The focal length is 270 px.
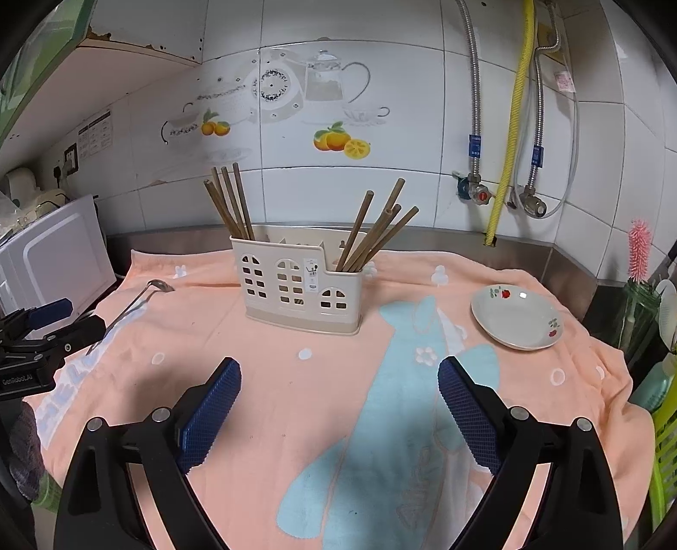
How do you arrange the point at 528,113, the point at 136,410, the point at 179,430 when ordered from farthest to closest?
the point at 528,113
the point at 136,410
the point at 179,430

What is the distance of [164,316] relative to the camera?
1.345 feet

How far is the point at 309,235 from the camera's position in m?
0.394

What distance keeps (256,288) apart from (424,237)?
314 mm

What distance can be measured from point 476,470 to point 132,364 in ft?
1.602

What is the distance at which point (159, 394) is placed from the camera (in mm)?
269

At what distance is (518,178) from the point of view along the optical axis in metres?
0.401

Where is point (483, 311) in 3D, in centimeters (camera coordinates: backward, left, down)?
(-41.7, -25.8, 6.3)

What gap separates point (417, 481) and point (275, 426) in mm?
164

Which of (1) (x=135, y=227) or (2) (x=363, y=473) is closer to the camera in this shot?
(2) (x=363, y=473)

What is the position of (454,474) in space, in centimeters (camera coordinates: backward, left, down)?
(-19.3, -11.9, 20.1)

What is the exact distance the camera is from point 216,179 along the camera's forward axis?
0.322 meters

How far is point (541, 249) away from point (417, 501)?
547mm

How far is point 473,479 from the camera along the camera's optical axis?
18.3 cm

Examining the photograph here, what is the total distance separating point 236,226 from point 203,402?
0.312m

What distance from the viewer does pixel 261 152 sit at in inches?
17.32

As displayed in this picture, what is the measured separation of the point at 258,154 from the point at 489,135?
43.4cm

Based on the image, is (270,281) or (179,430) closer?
(179,430)

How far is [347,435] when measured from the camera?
0.812 ft

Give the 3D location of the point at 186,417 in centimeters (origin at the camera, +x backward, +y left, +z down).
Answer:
(-6.5, 4.9, 4.5)

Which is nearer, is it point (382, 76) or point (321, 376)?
point (321, 376)

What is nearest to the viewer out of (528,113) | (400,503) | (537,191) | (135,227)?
(400,503)

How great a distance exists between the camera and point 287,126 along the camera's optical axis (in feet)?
1.359
